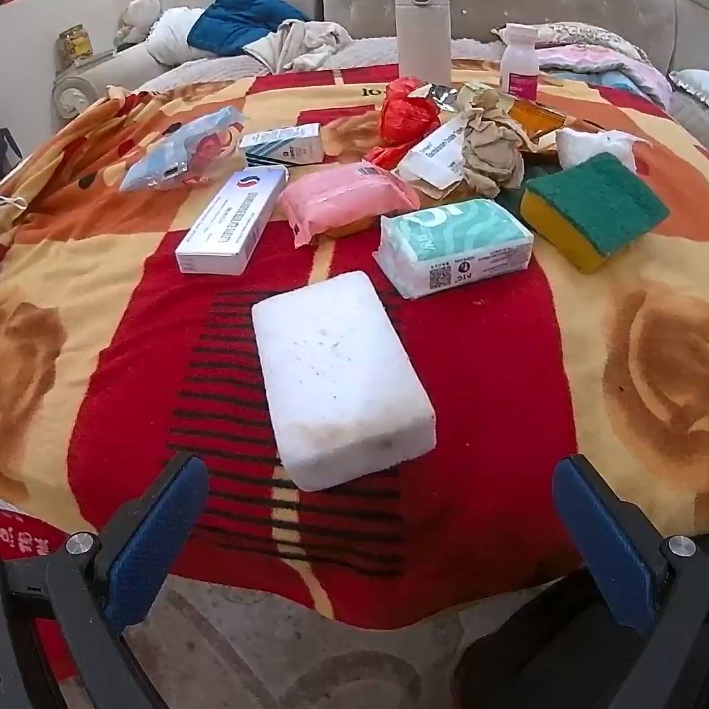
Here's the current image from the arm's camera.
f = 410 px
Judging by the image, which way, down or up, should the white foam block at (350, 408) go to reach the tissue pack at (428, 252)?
up

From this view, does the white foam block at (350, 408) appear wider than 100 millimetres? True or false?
False

